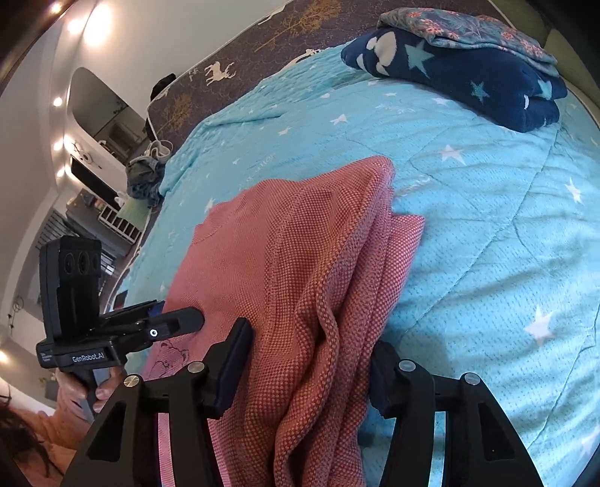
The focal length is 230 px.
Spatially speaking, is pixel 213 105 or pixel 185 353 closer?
pixel 185 353

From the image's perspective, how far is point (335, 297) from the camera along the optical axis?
0.10 m

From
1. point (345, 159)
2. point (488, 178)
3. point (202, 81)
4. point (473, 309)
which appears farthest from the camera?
point (202, 81)

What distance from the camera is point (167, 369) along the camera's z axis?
0.465ft

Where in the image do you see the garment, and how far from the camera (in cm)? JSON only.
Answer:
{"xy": [300, 239], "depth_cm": 12.3}

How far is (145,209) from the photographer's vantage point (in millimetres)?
1190

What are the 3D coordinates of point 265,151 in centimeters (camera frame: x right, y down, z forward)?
(-5.4, -16.4, 31.1)

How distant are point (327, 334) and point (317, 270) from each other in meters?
0.03

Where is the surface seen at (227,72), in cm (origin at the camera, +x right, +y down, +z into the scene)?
(-37.9, -96.6, 82.6)

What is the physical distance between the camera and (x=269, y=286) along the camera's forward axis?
0.401 ft

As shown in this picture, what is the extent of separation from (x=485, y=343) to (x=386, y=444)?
64 millimetres

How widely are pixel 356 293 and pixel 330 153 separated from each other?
0.17 m

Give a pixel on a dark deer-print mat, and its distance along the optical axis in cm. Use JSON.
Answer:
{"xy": [232, 75], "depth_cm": 81.1}

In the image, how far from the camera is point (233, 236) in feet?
0.56

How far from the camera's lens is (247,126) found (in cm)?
68.2

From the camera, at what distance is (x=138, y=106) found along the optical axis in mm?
1243

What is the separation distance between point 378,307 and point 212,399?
0.08 m

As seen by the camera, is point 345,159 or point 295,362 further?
point 345,159

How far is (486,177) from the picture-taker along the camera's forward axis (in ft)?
0.38
